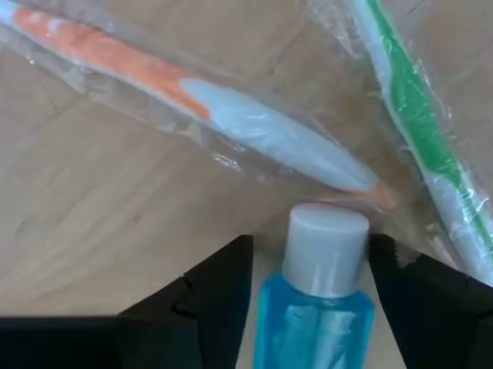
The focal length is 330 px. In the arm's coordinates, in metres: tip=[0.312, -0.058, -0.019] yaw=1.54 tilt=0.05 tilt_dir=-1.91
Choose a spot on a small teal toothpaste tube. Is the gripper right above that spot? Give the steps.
Small teal toothpaste tube: at (315, 292)
Spot straight below the gripper: (311, 245)
Offset right in the picture ≈ 0.000 m
Offset up in the picture ≈ -0.002 m
Picture right, in the arm's axes = (cos(yaw), sin(yaw)) = (cos(1.54), sin(1.54)) = (0.031, 1.000)
Picture up, in the arm's axes = (-sin(yaw), cos(yaw)) = (-1.000, 0.031)
Move = offset right × picture right + offset up × picture up = 0.000 × (0.031, 1.000) + (-0.002) × (-1.000, 0.031) = (0.002, 0.000) m
Target = tip + move = (0.312, -0.058) + (0.002, 0.000) = (0.314, -0.058) m
Length of the move = √(0.002² + 0.000²) = 0.002 m
Lined up (within 0.02 m)? 0.002 < 0.02, so yes
